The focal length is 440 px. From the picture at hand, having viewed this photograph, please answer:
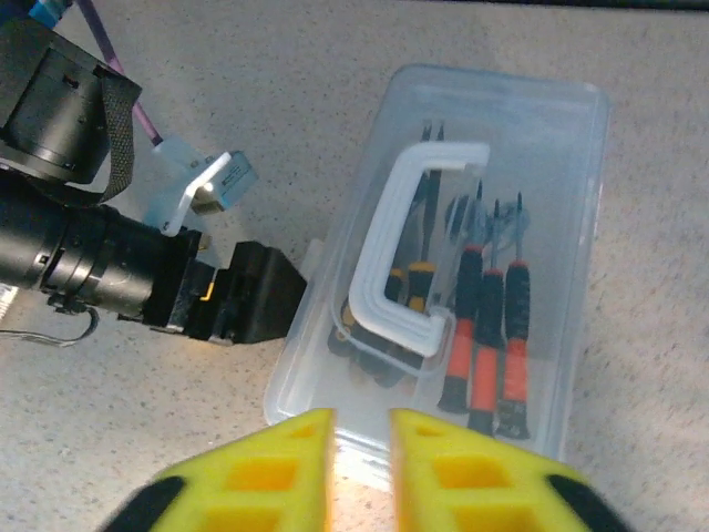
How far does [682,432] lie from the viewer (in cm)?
28.9

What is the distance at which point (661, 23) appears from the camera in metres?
0.44

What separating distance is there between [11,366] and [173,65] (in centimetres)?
37.4

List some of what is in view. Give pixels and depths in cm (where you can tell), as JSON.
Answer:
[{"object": "tool kit case", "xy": [521, 166]}, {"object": "white handle", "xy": [382, 277], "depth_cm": 23.7}]

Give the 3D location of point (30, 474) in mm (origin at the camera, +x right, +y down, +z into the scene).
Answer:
(-260, 163, 342)

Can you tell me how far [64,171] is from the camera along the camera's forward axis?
206 mm

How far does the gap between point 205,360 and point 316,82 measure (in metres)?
0.32

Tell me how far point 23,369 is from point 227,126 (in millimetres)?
303

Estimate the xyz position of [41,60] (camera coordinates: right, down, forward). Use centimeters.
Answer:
(-13.5, -9.0, 18.4)

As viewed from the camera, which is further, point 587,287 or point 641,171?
point 641,171

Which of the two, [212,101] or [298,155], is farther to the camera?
[212,101]

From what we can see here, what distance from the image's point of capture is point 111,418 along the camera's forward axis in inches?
13.85

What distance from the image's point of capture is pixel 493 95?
11.56 inches

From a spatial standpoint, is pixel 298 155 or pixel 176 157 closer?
pixel 176 157

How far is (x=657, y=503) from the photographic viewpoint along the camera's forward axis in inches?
10.82

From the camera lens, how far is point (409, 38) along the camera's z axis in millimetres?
484

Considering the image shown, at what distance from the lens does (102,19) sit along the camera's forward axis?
1.933ft

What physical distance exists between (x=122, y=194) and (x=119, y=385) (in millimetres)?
201
